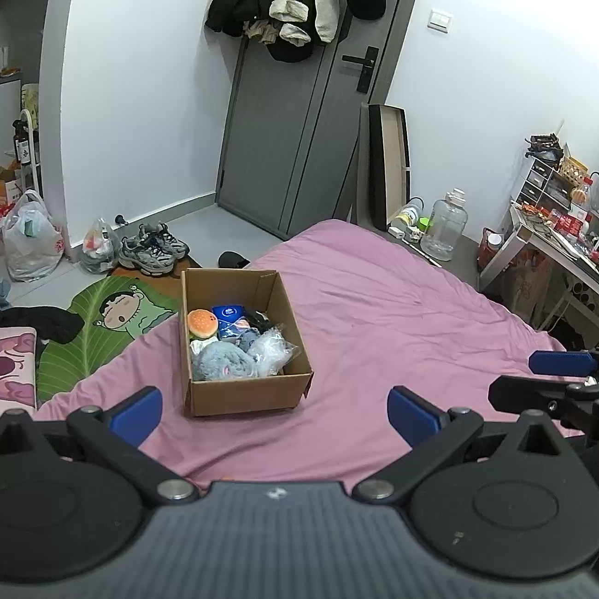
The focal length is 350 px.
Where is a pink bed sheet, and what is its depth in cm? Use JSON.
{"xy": [396, 332], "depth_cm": 63.2}
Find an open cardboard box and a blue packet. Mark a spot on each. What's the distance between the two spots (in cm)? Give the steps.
Open cardboard box: pixel (243, 396), depth ≈ 41.3 cm
Blue packet: pixel (228, 314), depth ≈ 54.7 cm
Gap in the image plane ≈ 10.5 cm
Depth gap = 54.7 − 41.3 = 13.4 cm
Total distance = √(gap in the image plane² + depth gap²) = √(10.5² + 13.4²) = 17.0 cm
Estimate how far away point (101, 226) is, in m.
1.18
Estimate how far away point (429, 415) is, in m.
0.10
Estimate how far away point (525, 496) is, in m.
0.05
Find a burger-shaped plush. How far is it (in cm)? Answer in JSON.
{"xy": [202, 323], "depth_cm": 51.1}
